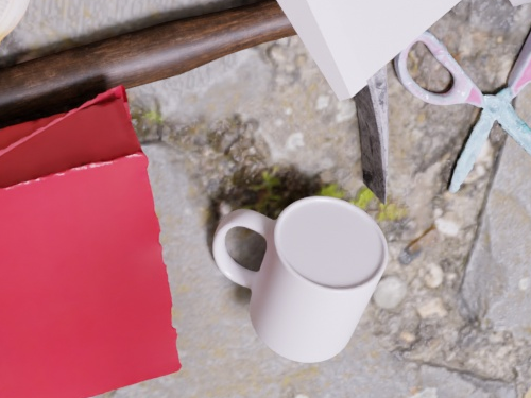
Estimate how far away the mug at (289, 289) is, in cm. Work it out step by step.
Edge pixels: (213, 259), (388, 259)
True size ≈ 11.7 cm
Apparent size = 388 - 213 = 175 px
Focal length ≈ 970 px
Distance from the camera = focal length · true size / apparent size = 970 · 11.7 / 175 = 64.9 cm
